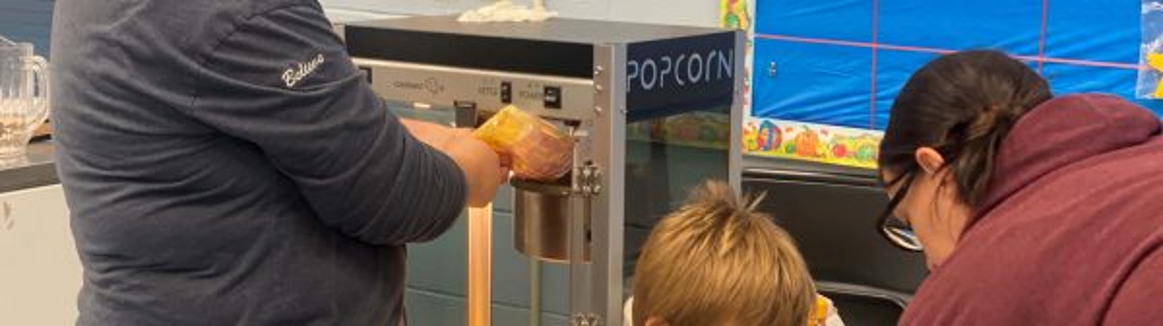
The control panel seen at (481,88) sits 331 centimetres from the camera.
